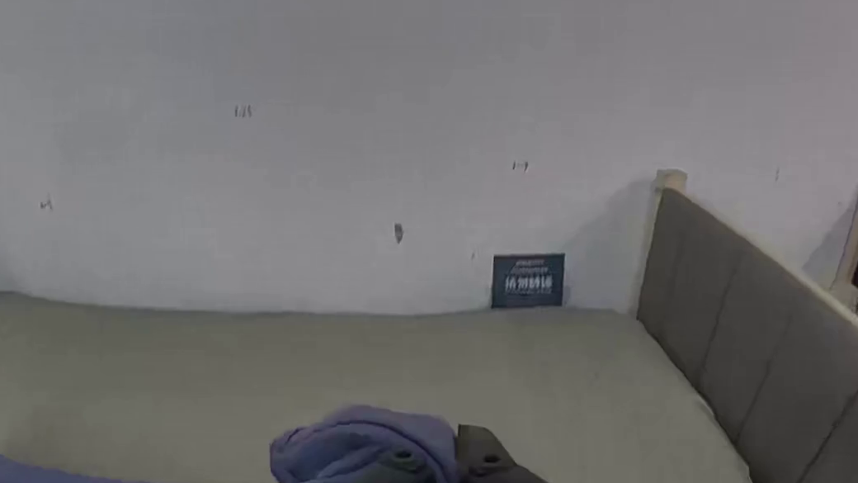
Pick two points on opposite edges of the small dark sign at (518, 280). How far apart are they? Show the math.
Physical size ≈ 17.4 cm
Edge pixels: (492, 282), (563, 279)
Size in pixels = √((563 - 492)² + (282 - 279)²) = 71 px
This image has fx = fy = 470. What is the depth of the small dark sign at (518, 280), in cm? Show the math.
Distance = focal length × physical size / size in pixels = 470 × 17.4 / 71 = 115.2 cm
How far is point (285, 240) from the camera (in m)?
1.035
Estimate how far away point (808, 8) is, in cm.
91.4
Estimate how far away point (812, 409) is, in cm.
47.1
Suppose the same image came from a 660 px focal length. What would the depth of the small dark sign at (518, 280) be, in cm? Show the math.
Distance = focal length × physical size / size in pixels = 660 × 17.4 / 71 = 161.7 cm
